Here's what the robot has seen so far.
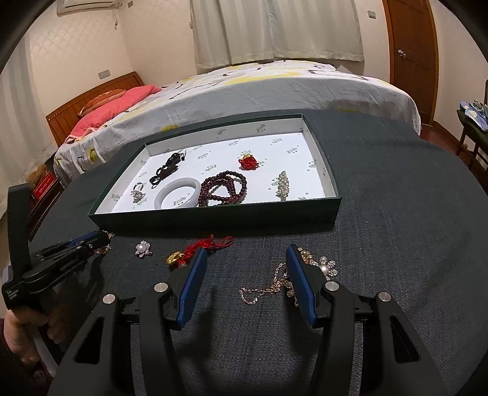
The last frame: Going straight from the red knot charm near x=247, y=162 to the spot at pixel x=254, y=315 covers 0.188 meters.
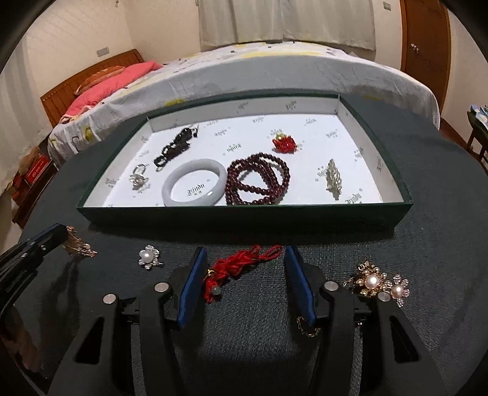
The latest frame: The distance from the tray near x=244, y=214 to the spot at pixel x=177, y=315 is 0.073 meters.
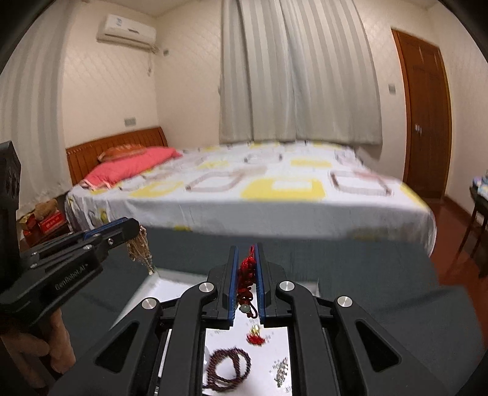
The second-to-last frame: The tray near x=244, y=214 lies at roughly 0.118 meters from the camera.
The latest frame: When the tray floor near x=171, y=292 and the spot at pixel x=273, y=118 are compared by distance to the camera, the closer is the tray floor near x=171, y=292.
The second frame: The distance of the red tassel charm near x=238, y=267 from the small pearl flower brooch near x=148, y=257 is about 0.077 meters.
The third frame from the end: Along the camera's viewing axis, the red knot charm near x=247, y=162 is 0.248 meters out.
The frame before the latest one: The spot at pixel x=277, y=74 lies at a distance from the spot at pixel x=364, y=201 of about 0.409 meters.
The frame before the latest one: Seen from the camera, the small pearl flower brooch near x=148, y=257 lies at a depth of 0.134 meters.
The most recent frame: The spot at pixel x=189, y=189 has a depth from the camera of 0.710 meters.
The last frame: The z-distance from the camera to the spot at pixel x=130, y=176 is 1.138 meters.
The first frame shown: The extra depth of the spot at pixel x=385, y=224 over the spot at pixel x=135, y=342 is 0.039 meters.
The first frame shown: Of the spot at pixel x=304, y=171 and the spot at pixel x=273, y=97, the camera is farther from the spot at pixel x=273, y=97.
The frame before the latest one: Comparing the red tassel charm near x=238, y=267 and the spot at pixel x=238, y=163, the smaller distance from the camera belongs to the red tassel charm near x=238, y=267.
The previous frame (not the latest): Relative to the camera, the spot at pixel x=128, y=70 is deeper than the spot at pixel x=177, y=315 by 0.905 meters.
